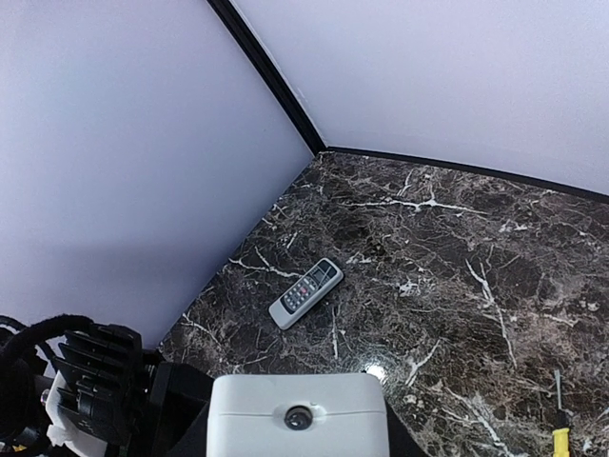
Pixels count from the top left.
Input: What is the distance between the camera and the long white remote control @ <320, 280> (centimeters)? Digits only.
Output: 51.7
